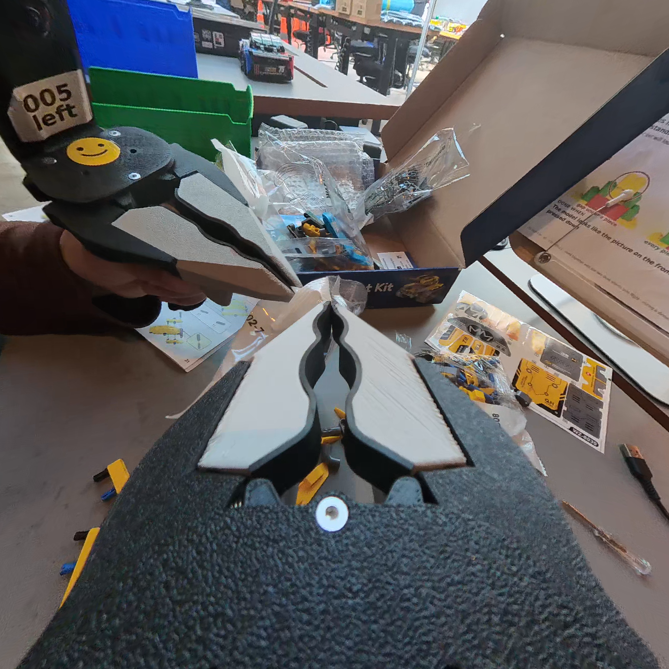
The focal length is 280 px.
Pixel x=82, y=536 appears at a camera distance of 177 millimeters.
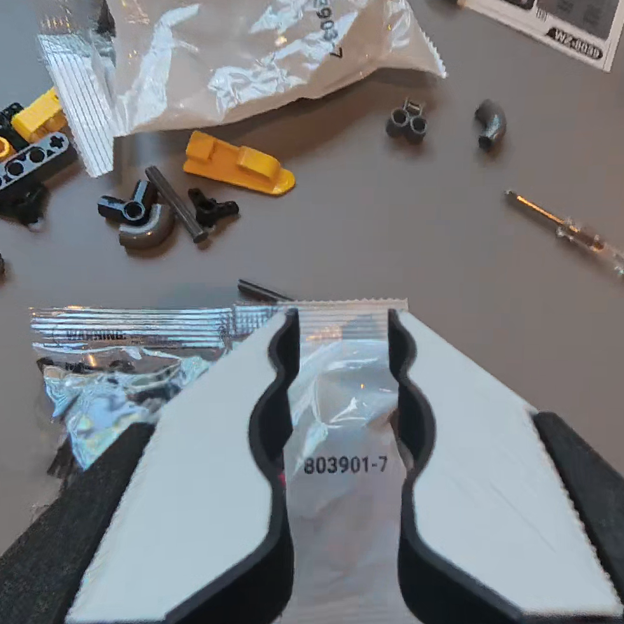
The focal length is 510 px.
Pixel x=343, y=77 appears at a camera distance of 198 millimeters.
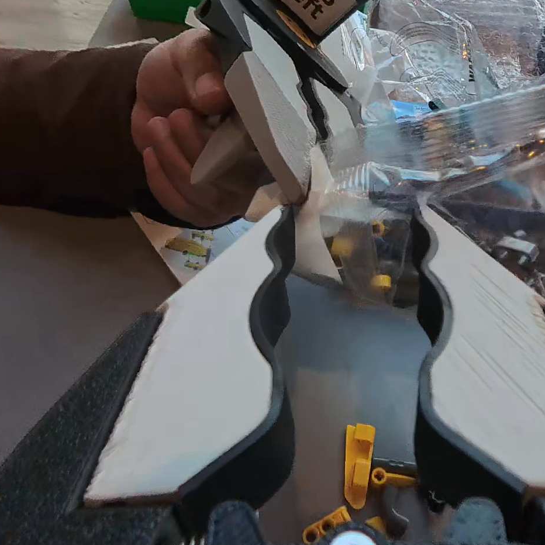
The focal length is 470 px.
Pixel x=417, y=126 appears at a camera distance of 135 millimeters.
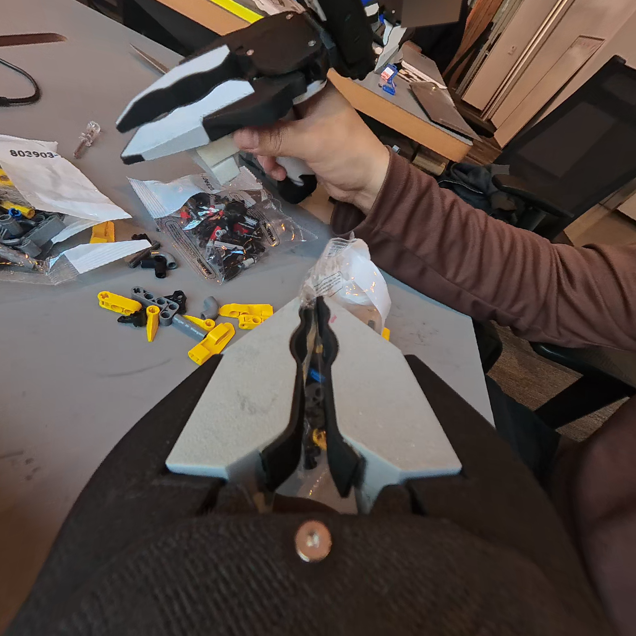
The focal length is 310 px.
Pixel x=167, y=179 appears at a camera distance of 297 millimeters.
